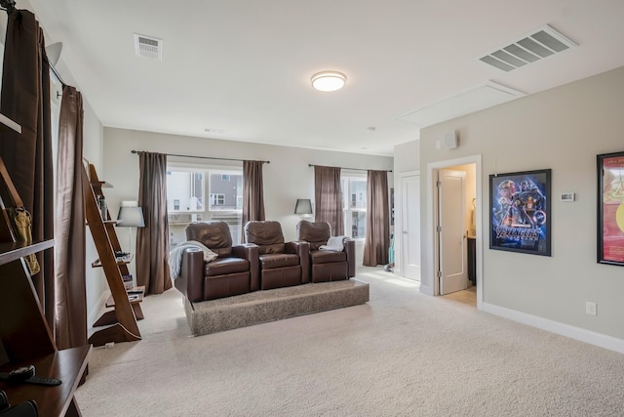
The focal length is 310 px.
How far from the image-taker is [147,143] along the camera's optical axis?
16.6ft

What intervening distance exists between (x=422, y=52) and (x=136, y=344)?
146 inches

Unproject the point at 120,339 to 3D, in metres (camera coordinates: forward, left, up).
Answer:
(3.10, 1.89, -1.29)

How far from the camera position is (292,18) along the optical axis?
2.12 m

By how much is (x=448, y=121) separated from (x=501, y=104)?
0.75m

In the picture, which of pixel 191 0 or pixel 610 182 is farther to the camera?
pixel 610 182

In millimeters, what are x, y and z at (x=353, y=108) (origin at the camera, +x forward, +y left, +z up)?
(3980, -525, 1260)

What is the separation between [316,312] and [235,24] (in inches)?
123

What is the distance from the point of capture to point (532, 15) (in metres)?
2.08

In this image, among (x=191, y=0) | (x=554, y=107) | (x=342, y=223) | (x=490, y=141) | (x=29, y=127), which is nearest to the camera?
(x=29, y=127)

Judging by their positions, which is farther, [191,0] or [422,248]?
[422,248]

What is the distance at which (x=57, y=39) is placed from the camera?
7.81 feet

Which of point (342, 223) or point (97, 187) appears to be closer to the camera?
point (97, 187)

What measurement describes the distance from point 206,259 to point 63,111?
6.50ft

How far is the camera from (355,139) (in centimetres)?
570

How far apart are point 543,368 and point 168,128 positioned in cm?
537

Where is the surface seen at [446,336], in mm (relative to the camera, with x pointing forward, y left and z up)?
(3184, -1359, -1294)

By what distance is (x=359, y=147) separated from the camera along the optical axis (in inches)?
257

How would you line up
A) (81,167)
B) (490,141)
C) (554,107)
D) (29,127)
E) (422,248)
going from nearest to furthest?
(29,127), (81,167), (554,107), (490,141), (422,248)

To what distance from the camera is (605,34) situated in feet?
7.53

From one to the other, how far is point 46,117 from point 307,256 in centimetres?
313

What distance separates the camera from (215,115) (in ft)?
13.9

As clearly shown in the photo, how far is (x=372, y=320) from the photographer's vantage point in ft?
11.8
